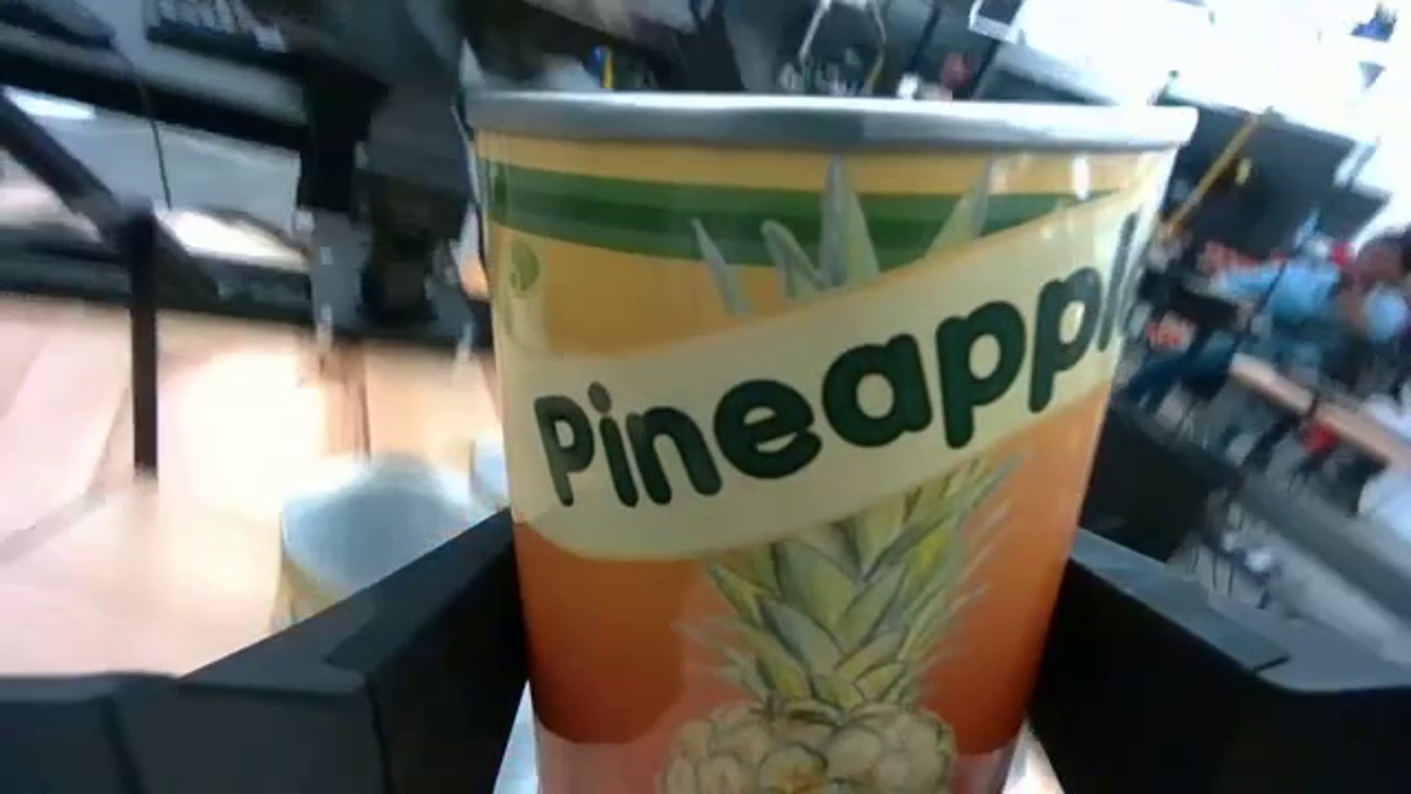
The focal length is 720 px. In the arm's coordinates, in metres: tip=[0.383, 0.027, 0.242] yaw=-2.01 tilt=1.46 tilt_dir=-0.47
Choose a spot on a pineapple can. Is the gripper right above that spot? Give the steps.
Pineapple can: pixel (805, 444)
Going straight down, the gripper lands: below the image
Gap right in the image ≈ -0.013 m
Gap up in the image ≈ -0.036 m (measured parallel to the ground, though from here the point appears above the landing spot)
Image right, in the arm's axes = (cos(yaw), sin(yaw)) = (cos(-2.01), sin(-2.01)) = (-0.425, -0.905)
Image up, in the arm's axes = (-sin(yaw), cos(yaw)) = (0.905, -0.425)
Move = gap right × image right + gap up × image up = -0.013 × (-0.425, -0.905) + (-0.036) × (0.905, -0.425) = (-0.027, 0.027) m
Goal = tip + move = (0.383, 0.027) + (-0.027, 0.027) = (0.356, 0.054) m
Length of the move = √((-0.027)² + 0.027²) = 0.038 m
Lined up (within 0.02 m)? 0.038 ≥ 0.02, so no
